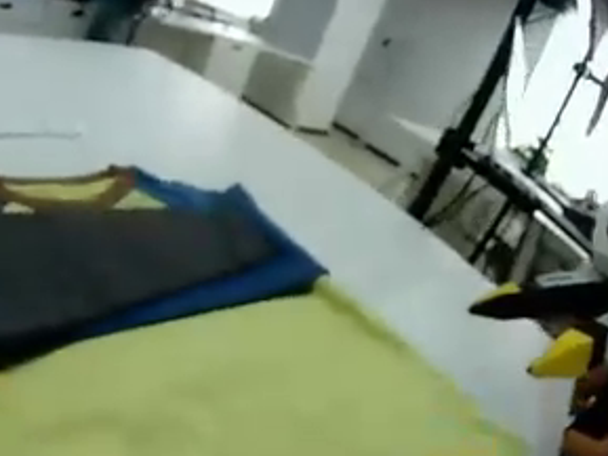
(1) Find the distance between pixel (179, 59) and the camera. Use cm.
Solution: Roughly 282.4 cm.
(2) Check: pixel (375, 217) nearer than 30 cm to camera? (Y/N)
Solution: N
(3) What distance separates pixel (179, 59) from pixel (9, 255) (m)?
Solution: Somewhere around 2.912 m.
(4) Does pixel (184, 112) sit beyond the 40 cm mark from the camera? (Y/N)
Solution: Y
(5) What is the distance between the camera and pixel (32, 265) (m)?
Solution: About 0.236 m from the camera.
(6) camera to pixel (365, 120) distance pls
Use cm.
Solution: The depth is 489.4 cm.
